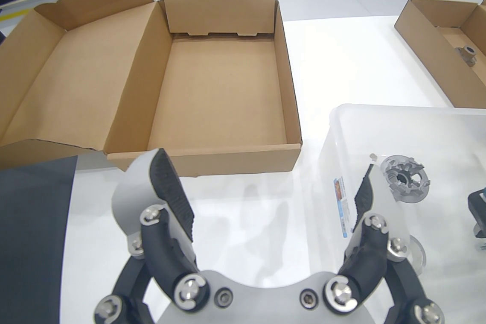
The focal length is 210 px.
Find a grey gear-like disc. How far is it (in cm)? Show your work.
Location: (405, 181)
Edges: (396, 155), (418, 202)
Span in the image = √((418 - 396)² + (202 - 155)²) = 52 px
Physical span ≈ 5.8 cm
Distance from the camera = focal length × physical span / span in the image = 210 × 5.8 / 52 = 23.4 cm
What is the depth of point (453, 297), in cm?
21.9
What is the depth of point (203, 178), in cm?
27.9
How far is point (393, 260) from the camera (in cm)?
7.7
